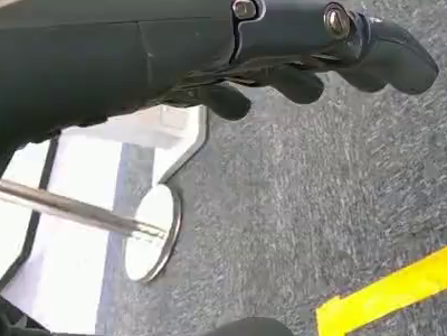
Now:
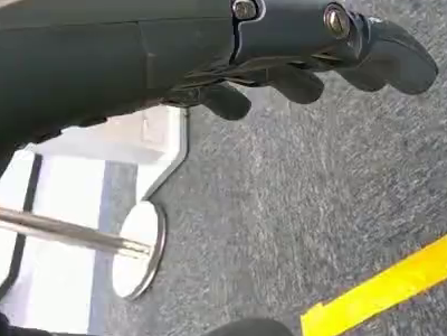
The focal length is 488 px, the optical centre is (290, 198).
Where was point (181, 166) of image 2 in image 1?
[199, 151]
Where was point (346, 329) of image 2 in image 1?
[364, 325]
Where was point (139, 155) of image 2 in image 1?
[156, 139]
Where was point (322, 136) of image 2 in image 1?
[346, 126]
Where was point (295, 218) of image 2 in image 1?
[315, 209]
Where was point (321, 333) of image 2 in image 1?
[337, 326]
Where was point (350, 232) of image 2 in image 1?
[372, 226]
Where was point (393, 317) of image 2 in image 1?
[414, 314]
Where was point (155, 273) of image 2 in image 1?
[169, 258]
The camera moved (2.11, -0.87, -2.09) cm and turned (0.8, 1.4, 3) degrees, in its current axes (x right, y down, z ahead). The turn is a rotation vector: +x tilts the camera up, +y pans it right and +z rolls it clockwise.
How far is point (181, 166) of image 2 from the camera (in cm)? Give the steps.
In image 1: (199, 151)
Lens distortion: small
Without the rotation = (199, 151) rotated by (-0.8, -1.4, -3) degrees = (185, 163)
Disparity in x = 185 - 181 = 4 px, too small to triangulate
Estimated depth ≈ 193.9 cm
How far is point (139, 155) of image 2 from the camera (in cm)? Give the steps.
In image 1: (156, 139)
Lens distortion: small
Without the rotation = (156, 139) rotated by (-0.8, -1.4, -3) degrees = (141, 153)
Disparity in x = 141 - 139 = 2 px, too small to triangulate
Estimated depth ≈ 214.6 cm
